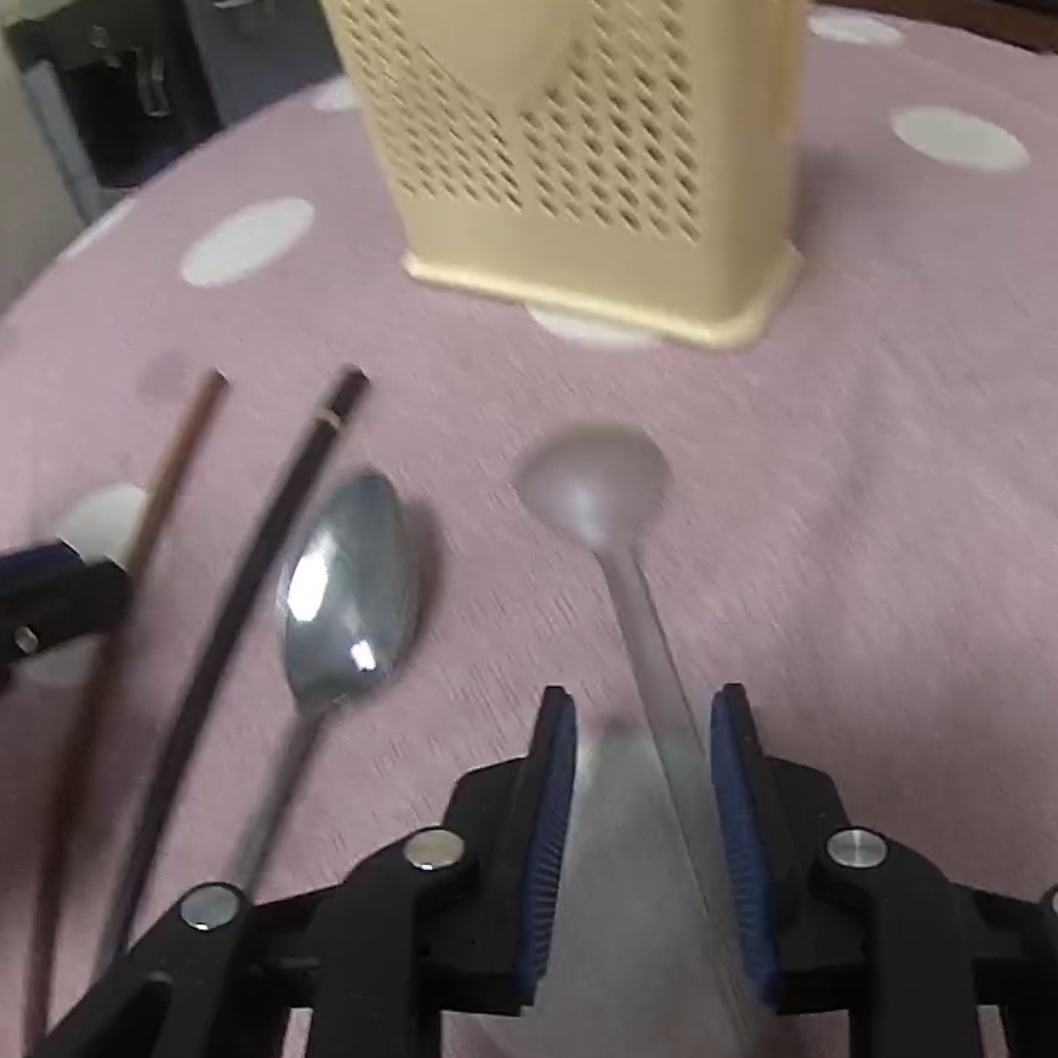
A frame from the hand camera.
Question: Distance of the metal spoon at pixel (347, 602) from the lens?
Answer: Maybe 154 millimeters.

